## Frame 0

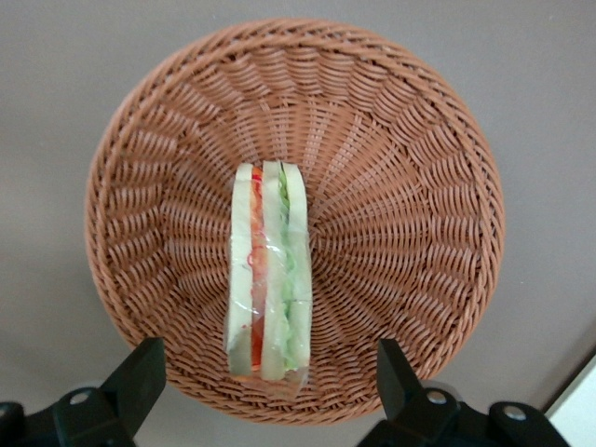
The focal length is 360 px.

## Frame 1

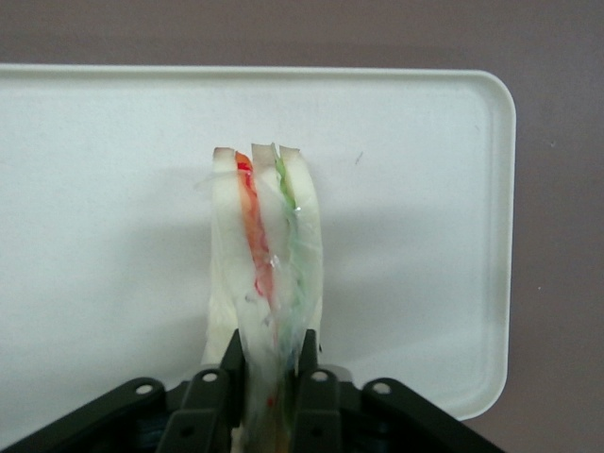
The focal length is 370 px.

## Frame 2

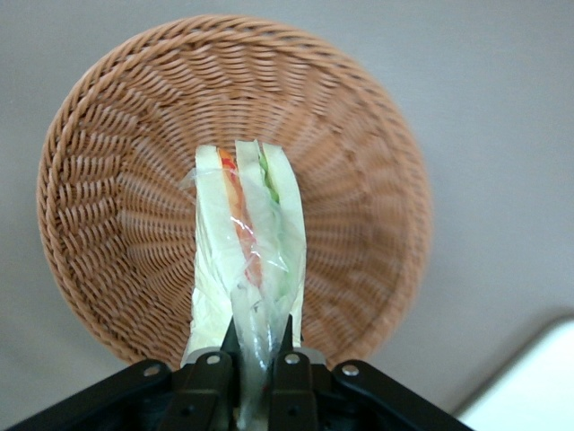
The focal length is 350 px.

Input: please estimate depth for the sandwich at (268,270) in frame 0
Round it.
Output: 0.21 meters
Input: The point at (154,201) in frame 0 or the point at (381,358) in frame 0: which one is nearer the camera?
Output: the point at (381,358) in frame 0
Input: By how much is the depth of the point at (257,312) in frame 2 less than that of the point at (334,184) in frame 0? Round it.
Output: 0.15 meters
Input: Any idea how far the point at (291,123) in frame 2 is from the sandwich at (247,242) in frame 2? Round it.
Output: 0.15 meters
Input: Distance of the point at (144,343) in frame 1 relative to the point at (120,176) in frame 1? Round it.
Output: 0.11 meters
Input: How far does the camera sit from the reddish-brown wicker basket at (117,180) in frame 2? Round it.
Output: 0.30 meters
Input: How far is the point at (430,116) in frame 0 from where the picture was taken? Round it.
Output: 0.24 meters
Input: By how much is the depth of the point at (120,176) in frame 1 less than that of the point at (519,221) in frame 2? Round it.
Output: 0.08 meters
